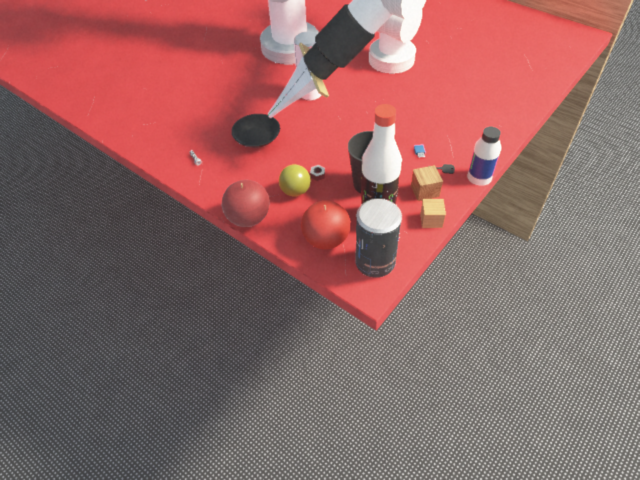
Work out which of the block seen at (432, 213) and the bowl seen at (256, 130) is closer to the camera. The block.
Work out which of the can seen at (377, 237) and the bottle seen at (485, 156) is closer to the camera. The can.
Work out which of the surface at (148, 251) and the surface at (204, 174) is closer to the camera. The surface at (204, 174).
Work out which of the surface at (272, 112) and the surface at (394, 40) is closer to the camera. The surface at (272, 112).
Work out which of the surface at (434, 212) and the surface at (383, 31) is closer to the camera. The surface at (434, 212).
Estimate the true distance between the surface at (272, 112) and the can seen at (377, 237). 0.340 m.
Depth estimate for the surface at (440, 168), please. 1.012 m.
